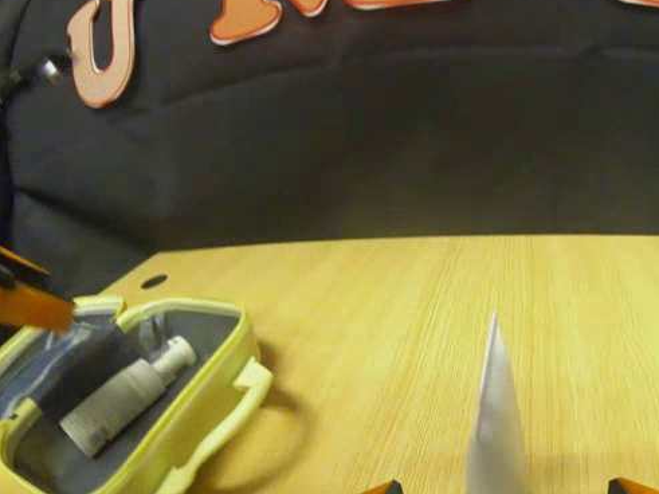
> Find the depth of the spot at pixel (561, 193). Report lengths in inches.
20.8 in.
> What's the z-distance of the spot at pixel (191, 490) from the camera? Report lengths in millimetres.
It's 280 mm away.
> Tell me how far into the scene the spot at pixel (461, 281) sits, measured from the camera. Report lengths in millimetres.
493 mm, roughly.
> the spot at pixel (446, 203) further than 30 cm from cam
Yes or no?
Yes
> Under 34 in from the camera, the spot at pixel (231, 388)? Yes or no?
Yes
